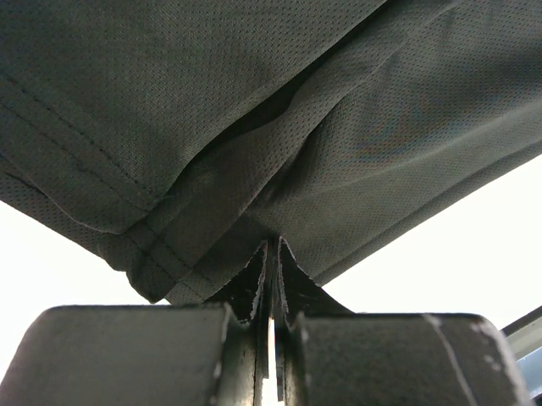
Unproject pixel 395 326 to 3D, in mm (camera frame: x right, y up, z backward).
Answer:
(12, -12, -33)

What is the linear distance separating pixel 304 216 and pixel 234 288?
0.061 meters

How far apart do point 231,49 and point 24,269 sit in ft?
0.350

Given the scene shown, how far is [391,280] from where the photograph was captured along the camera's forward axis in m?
0.213

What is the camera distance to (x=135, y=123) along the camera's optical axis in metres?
0.094

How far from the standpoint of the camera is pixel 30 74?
0.266 feet

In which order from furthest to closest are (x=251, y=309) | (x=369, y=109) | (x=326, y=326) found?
(x=369, y=109), (x=251, y=309), (x=326, y=326)

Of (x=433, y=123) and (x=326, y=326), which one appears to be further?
(x=433, y=123)

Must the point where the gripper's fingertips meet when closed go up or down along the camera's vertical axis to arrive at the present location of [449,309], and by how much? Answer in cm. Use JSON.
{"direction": "down", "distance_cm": 7.0}

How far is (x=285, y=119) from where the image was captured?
10.2 centimetres

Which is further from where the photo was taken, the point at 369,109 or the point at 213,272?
the point at 213,272

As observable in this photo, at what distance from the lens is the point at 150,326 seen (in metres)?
0.033

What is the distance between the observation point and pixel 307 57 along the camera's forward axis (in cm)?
9.5

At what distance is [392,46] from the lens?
0.334ft

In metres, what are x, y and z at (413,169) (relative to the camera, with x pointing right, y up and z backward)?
(0.062, 0.016, -0.148)

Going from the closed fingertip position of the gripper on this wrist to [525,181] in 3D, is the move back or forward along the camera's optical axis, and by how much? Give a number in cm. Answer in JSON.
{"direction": "forward", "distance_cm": 4.7}

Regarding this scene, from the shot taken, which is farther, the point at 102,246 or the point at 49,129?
the point at 102,246

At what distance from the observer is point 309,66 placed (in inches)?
4.04

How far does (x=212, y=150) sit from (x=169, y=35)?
0.118ft

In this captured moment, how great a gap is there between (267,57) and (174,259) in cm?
7.1

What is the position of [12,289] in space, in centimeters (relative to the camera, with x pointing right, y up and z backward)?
(-9.8, -3.2, -12.2)

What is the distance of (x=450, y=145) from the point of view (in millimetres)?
144

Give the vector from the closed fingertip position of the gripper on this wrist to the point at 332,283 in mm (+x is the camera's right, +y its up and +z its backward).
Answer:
(34, -27, -43)

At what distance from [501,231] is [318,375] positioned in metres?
0.246

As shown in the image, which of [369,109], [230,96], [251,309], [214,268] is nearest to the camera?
[251,309]

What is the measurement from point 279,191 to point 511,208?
6.79 inches

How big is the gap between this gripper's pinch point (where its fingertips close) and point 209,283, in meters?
0.032
